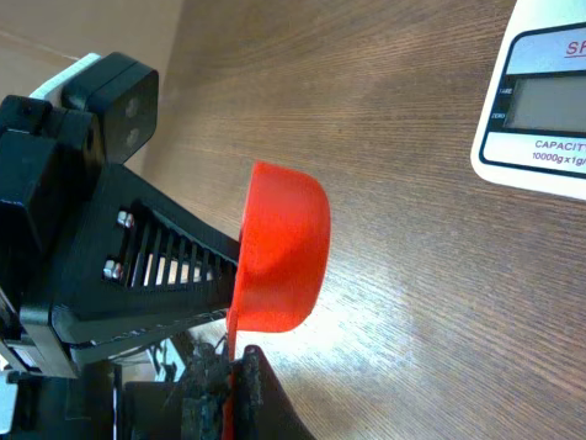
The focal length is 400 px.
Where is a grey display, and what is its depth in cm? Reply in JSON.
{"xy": [563, 102], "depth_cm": 15.4}
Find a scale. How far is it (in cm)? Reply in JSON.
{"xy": [552, 148], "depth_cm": 15.6}
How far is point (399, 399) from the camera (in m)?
0.213
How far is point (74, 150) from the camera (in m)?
0.126
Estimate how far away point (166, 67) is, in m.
0.836
